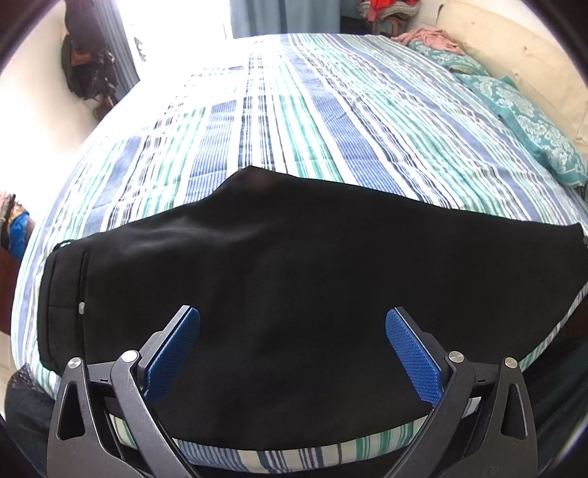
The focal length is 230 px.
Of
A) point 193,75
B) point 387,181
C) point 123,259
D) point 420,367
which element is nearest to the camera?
point 420,367

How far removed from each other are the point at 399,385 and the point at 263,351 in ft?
0.350

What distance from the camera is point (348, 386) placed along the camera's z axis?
135mm

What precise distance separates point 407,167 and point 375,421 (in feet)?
0.983

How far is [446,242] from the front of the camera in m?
0.191

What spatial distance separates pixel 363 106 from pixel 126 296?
0.489 meters

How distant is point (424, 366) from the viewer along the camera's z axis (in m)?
0.066

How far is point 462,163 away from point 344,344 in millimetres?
362

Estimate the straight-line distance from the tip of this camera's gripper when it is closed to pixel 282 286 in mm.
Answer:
44

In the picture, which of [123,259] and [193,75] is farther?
[193,75]

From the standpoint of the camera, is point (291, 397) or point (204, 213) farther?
point (204, 213)

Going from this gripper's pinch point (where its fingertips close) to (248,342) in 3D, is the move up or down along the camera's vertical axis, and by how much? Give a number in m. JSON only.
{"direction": "down", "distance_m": 0.037}

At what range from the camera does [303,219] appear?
0.671 feet

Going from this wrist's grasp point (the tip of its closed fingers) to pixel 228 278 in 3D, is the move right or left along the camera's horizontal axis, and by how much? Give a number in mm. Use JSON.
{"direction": "left", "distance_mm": 51}

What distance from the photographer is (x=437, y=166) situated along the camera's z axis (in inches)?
11.02

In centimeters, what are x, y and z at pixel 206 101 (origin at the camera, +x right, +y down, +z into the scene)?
(-19.3, -32.4, 41.8)

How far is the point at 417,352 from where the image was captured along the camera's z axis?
0.240 feet

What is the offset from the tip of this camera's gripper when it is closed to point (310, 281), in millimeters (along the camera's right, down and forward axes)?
(15, -5, 46)

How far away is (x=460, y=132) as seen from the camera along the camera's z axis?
14.12 inches

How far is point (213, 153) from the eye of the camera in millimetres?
296

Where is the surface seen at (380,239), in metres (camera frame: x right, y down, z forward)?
(0.081, -0.004, 0.195)

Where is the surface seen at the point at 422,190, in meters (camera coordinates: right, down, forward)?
(0.164, -0.067, 0.246)

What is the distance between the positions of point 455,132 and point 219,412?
1.956 ft

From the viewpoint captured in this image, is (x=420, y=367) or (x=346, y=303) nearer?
(x=420, y=367)

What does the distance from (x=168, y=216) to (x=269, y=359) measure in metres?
0.169

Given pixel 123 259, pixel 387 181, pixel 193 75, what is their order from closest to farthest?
1. pixel 123 259
2. pixel 387 181
3. pixel 193 75

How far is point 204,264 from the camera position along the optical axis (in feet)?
0.587
